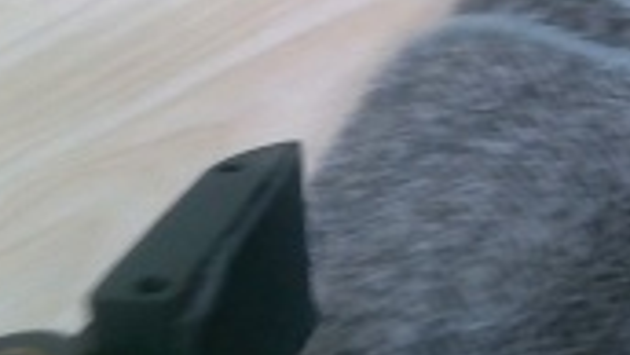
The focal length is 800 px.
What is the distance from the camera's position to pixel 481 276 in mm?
114

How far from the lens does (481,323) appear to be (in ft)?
0.360

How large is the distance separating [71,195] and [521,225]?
0.091m

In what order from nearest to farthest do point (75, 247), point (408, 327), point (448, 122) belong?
point (408, 327) → point (448, 122) → point (75, 247)

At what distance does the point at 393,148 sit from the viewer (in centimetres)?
13.6

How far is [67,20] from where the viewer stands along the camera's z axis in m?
0.184

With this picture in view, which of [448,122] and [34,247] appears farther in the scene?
[34,247]

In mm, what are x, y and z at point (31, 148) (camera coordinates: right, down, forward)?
(-55, -6, 171)

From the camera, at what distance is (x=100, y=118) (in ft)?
0.569

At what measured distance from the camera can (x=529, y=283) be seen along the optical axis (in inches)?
4.42

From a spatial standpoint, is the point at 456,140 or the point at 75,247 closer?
the point at 456,140

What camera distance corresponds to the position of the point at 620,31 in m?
0.130

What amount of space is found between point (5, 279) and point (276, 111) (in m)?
0.059

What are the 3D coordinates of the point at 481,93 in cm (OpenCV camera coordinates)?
(2.9, -1.4, 13.3)

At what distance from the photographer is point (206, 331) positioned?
0.071 meters

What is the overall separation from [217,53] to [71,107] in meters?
0.031

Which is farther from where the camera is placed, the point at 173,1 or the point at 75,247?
the point at 173,1

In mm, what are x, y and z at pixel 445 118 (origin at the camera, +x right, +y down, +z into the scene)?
(23, -10, 135)

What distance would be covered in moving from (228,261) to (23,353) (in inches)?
0.70

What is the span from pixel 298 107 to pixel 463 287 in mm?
69

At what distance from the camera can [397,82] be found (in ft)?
0.476

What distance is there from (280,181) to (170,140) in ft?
0.276

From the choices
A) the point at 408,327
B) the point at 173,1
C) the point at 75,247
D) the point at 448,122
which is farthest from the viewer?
the point at 173,1
